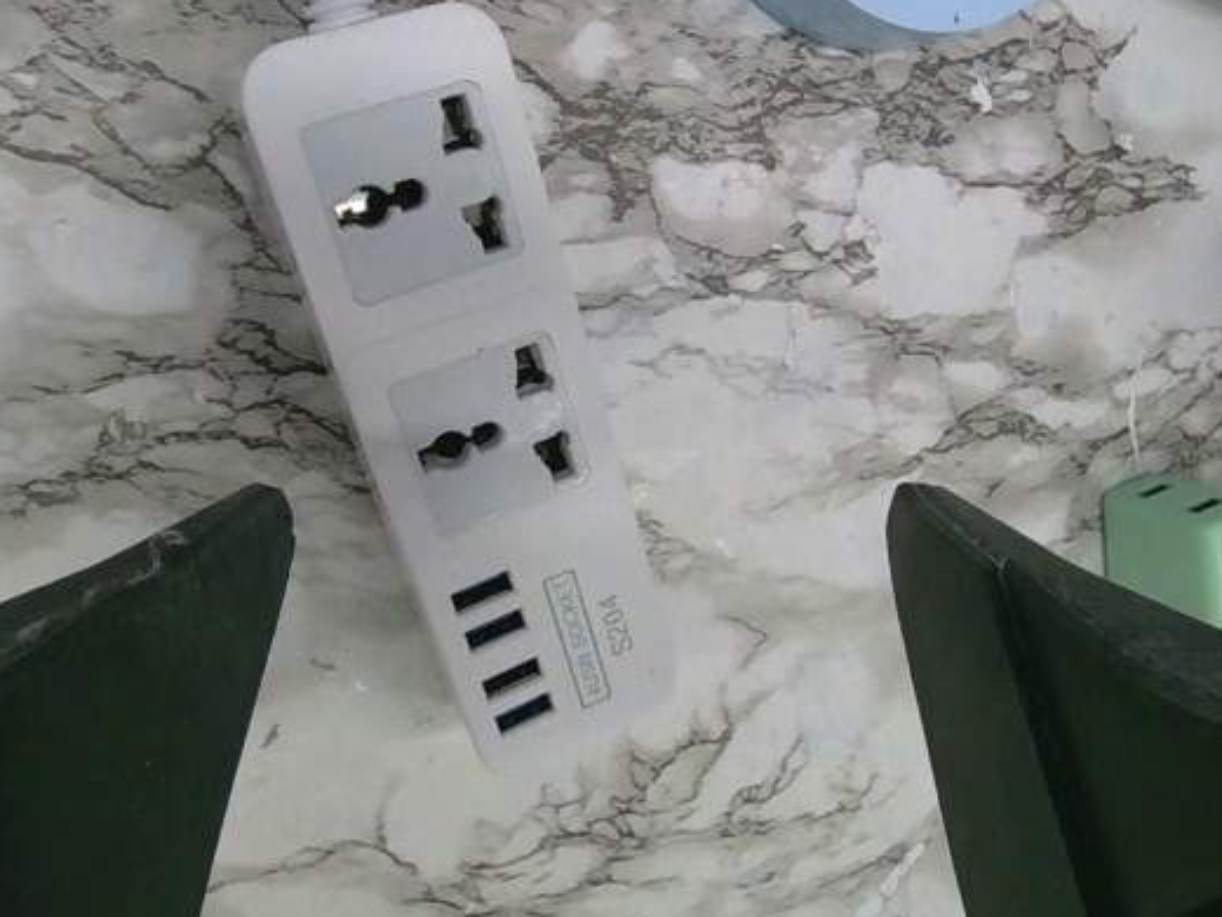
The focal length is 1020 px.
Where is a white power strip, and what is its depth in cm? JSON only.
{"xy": [395, 156], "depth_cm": 18.4}
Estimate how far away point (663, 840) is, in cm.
27.9
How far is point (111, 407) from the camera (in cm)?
20.7
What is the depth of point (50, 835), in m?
0.086
